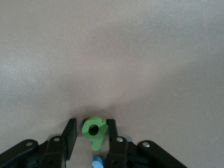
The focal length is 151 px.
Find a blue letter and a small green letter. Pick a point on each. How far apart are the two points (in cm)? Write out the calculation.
Blue letter: at (97, 162), depth ≈ 15.4 cm
Small green letter: at (94, 131), depth ≈ 15.6 cm
Gap across the image ≈ 3.2 cm
Depth gap = 15.6 - 15.4 = 0.2 cm
Total distance = √(gap across the image² + depth gap²) = √(3.2² + 0.2²) = 3.2 cm
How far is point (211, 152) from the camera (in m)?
0.159
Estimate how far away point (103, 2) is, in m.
0.138
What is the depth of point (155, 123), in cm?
15.5
